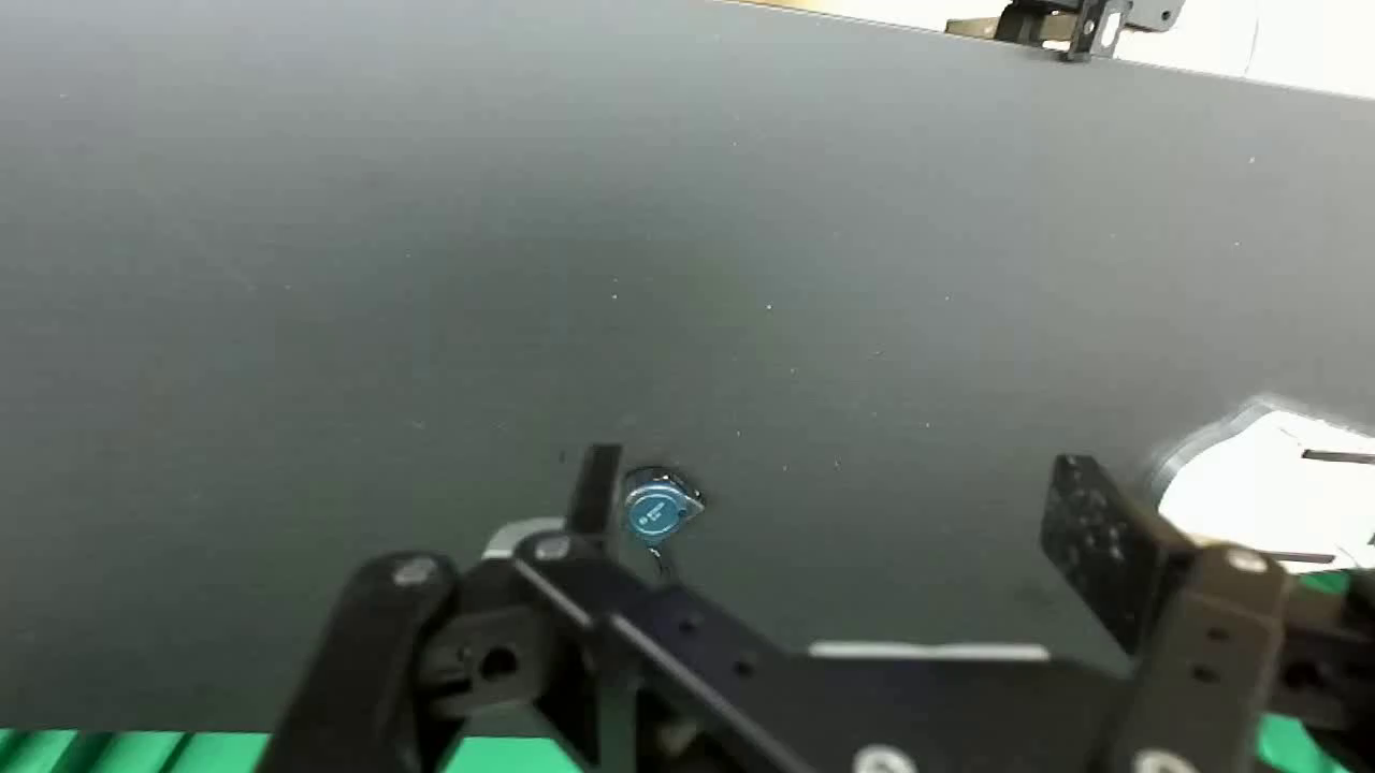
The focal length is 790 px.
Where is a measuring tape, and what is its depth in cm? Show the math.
Pixel: (656, 508)
Endpoints: (638, 539), (676, 472)
Apparent span = √((676 - 638)² + (539 - 472)²) = 77 px
Physical span ≈ 6.6 cm
Depth = focal length × physical span / apparent span = 790 × 6.6 / 77 = 67.7 cm
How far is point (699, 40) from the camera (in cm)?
53.3
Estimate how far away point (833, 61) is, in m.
0.548
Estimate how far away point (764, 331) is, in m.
0.631
